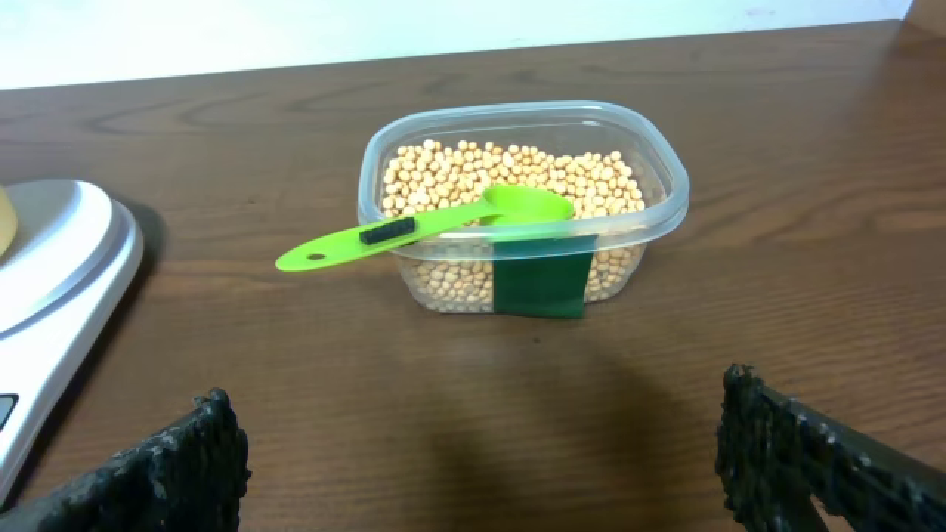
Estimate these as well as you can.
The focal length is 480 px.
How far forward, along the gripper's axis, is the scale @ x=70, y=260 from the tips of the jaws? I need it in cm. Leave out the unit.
16.5
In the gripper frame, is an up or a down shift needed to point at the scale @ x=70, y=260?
down
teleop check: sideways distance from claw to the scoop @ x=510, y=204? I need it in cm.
2.0 to the right
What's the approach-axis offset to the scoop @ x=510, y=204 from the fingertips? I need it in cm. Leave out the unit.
15.6
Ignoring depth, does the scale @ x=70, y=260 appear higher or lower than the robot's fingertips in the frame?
higher
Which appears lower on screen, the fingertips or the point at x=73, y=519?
the point at x=73, y=519
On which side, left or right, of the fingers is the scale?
left
